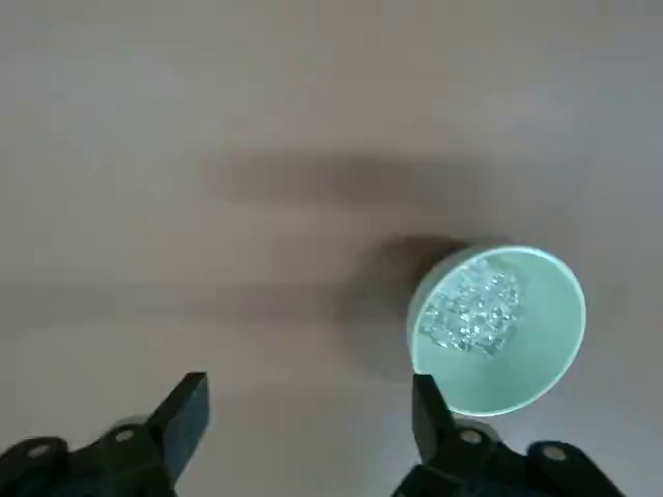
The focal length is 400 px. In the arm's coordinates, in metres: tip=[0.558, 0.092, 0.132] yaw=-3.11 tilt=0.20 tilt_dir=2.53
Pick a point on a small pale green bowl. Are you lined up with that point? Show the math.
Small pale green bowl: at (480, 385)
Where the gripper would land: (294, 280)
Gap right in the image ≈ 0.133 m
Gap up in the image ≈ -0.079 m
Image right, in the arm's axes = (cos(yaw), sin(yaw)) = (cos(-3.11), sin(-3.11)) = (-1.000, -0.032)
Image up, in the arm's axes = (-sin(yaw), cos(yaw)) = (0.032, -1.000)
Move = gap right × image right + gap up × image up = 0.133 × (-1.000, -0.032) + (-0.079) × (0.032, -1.000) = (-0.136, 0.075) m
New position = tip + move = (0.558, 0.092) + (-0.136, 0.075) = (0.422, 0.167) m
Length of the move = √((-0.136)² + 0.075²) = 0.155 m
Lined up (within 0.02 m)? 0.155 ≥ 0.02, so no
